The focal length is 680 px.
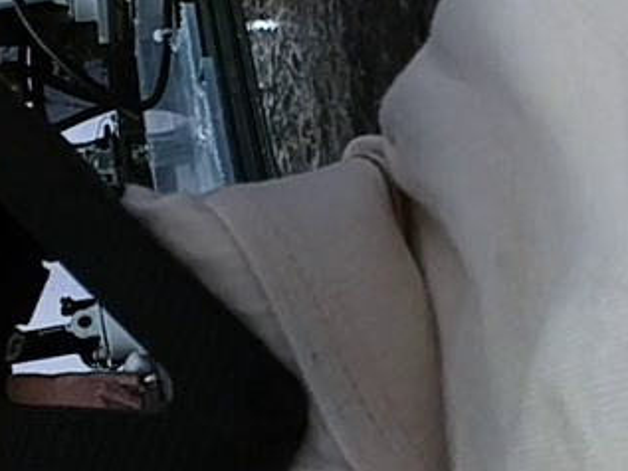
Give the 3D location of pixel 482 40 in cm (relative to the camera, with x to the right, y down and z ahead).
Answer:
(2.0, -2.4, 7.8)

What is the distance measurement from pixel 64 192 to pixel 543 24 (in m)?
0.058

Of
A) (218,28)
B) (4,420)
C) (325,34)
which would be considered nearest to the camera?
(4,420)

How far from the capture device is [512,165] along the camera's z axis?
75 millimetres

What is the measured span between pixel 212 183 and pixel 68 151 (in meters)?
0.206

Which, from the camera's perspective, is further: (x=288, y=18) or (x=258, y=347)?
(x=288, y=18)

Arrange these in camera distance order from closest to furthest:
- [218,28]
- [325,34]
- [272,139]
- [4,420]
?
[4,420]
[325,34]
[272,139]
[218,28]

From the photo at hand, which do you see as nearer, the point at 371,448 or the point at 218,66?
the point at 371,448

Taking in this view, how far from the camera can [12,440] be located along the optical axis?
73 millimetres

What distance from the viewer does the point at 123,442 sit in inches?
2.94

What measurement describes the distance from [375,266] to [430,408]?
0.061 ft

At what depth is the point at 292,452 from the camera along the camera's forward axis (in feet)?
0.249

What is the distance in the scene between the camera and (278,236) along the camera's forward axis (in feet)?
0.271

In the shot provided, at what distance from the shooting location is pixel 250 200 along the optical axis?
0.085 m

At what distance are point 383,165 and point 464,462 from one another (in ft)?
0.131

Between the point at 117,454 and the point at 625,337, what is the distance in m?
0.058

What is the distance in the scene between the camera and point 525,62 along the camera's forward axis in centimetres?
7.2

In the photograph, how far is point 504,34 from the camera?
0.074 m

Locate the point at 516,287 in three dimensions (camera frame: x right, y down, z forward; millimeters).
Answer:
(23, 6, 74)

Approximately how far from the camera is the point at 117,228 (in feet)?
0.254

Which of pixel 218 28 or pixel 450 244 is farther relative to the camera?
pixel 218 28

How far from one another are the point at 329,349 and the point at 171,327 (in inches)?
0.73

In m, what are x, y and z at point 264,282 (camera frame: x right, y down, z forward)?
(-0.006, 0.005, 0.080)
